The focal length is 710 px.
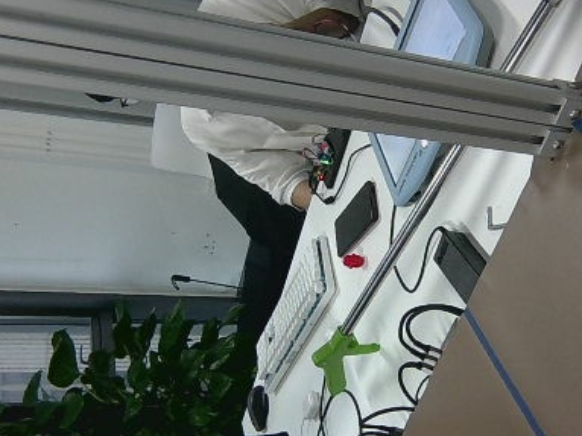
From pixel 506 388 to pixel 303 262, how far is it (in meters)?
0.747

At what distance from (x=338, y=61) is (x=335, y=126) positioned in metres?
0.052

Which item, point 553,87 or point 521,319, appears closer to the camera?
point 553,87

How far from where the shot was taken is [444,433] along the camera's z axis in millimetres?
776

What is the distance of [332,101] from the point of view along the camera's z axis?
538 mm

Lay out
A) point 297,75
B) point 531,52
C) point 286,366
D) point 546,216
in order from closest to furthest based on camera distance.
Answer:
point 297,75 → point 546,216 → point 531,52 → point 286,366

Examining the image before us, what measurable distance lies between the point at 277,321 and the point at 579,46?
3.196ft

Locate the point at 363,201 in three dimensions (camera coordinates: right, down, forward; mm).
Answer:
(123, -28, 1189)

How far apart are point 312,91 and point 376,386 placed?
2.250ft

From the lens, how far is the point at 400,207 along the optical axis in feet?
3.341

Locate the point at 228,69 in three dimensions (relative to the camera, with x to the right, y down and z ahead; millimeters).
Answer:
(-43, -103, 506)

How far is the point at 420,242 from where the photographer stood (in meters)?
1.000

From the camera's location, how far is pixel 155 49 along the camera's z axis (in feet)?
1.603

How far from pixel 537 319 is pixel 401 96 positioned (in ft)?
0.831

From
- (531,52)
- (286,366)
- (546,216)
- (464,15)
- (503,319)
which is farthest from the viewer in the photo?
(286,366)

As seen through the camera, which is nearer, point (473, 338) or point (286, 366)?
point (473, 338)

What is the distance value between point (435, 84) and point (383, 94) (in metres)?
0.044

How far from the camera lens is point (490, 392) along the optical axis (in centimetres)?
69.9

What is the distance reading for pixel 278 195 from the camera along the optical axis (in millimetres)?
1816

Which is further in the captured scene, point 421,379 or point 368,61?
point 421,379

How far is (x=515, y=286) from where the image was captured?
2.204 feet

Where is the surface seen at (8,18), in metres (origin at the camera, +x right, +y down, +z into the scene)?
(-0.172, -0.121, 0.460)

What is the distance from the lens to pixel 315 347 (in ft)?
4.502
